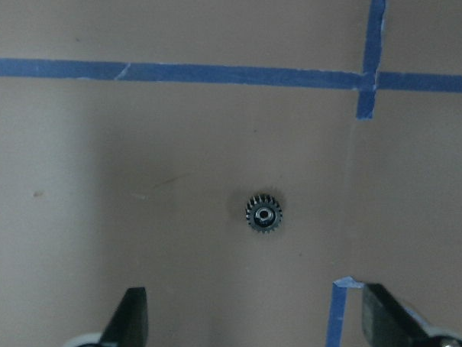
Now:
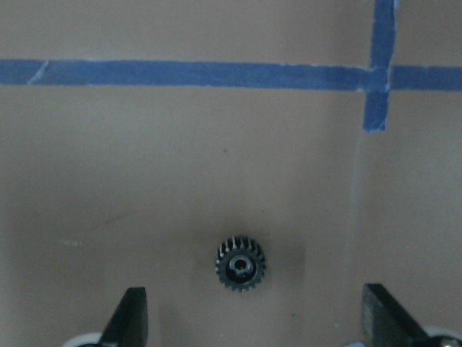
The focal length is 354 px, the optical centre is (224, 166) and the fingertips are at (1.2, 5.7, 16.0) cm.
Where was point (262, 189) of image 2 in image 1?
[280, 159]
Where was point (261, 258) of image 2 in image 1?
[279, 209]
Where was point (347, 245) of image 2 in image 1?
[341, 203]
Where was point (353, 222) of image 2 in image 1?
[346, 186]
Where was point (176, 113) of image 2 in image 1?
[220, 103]
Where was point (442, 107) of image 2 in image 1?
[415, 103]
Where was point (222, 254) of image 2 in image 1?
[251, 206]
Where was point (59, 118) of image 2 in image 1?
[136, 105]
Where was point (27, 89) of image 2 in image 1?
[114, 83]
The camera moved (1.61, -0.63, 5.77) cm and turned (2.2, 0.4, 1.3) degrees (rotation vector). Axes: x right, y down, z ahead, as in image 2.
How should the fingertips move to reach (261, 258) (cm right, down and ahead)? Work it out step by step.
Match in image 1: (279, 209)
Lens distortion: small
Without the rotation = (279, 209) rotated by (-2.2, -0.4, -1.3) degrees = (278, 222)
Shift in y = 222 - 258 = -36 px
Pixels from centre = 222 - 166 = 56 px
Depth = (focal length · move down - pixels from centre · move ahead) / shift = (354 · (-0.63) - 56 · 5.77) / (-36) = (-223.02 - 323.12) / (-36) = -546.14 / (-36) = 15.2 cm
Right of the camera = (x - centre x) · depth / focal length = (261 - 224) · 15.2 / 354 = 1.6 cm
Down from the camera = (y - centre y) · depth / focal length = (258 - 166) · 15.2 / 354 = 4.0 cm
Offset = (right, down, depth) - fingertips = (1.6, 4.0, 15.2) - (1.2, 5.7, 16.0) = (0.4, -1.7, -0.8) cm
Is that point where the fingertips would close? no
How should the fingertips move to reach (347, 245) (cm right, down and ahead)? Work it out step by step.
Match in image 1: (341, 203)
Lens distortion: small
Without the rotation = (341, 203) rotated by (-2.2, -0.4, -1.3) degrees = (340, 214)
Shift in y = 214 - 245 = -31 px
Pixels from centre = 214 - 166 = 48 px
Depth = (focal length · move down - pixels from centre · move ahead) / shift = (354 · (-0.63) - 48 · 5.77) / (-31) = (-223.02 - 276.96) / (-31) = -499.98 / (-31) = 16.1 cm
Right of the camera = (x - centre x) · depth / focal length = (347 - 224) · 16.1 / 354 = 5.6 cm
Down from the camera = (y - centre y) · depth / focal length = (245 - 166) · 16.1 / 354 = 3.6 cm
Offset = (right, down, depth) - fingertips = (5.6, 3.6, 16.1) - (1.2, 5.7, 16.0) = (4.4, -2.1, 0.1) cm
Is that point where the fingertips would close? no
